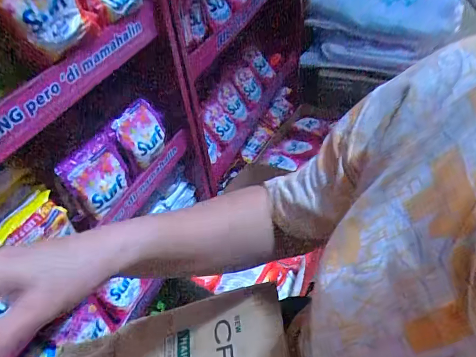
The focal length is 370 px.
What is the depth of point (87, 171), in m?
0.530
